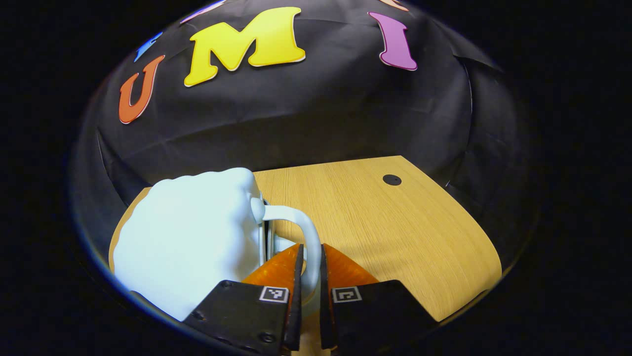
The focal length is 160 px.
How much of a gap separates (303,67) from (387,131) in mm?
326

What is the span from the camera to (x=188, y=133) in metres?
0.34

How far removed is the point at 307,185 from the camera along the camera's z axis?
1.309 feet

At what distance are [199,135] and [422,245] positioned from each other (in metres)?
0.63

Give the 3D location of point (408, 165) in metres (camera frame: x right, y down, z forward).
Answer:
(0.309, -0.053, 0.458)

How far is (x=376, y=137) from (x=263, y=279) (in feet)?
1.59

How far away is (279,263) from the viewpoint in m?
0.10

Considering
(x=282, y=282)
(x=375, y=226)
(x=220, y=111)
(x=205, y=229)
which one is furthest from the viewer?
(x=220, y=111)

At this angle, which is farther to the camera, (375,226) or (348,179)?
(348,179)

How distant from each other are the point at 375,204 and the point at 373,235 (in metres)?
0.09

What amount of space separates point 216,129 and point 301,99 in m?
0.25

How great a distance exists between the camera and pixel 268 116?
0.36 meters

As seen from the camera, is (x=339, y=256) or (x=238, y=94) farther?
(x=238, y=94)

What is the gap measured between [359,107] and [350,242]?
1.244 ft

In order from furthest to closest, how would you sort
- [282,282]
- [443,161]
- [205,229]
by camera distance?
[443,161] > [205,229] > [282,282]

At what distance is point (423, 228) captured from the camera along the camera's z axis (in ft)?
0.84

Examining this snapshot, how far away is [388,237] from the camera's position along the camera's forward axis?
253 millimetres

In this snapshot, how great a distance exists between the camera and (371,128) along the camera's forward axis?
0.42 metres

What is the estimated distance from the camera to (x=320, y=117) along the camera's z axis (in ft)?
1.27

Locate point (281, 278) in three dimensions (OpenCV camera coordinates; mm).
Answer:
(-23, 73, 83)

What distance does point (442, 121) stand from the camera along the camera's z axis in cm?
38.5

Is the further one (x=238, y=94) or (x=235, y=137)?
(x=235, y=137)

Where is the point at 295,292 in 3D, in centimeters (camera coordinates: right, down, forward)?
(-1.2, 7.4, 6.7)
